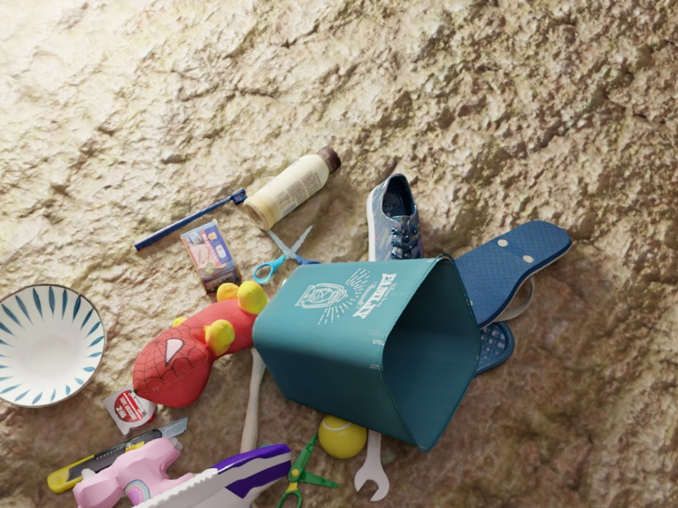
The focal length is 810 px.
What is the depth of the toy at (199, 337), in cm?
110.5
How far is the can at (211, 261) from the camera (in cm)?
118.9
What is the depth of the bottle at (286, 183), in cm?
123.3
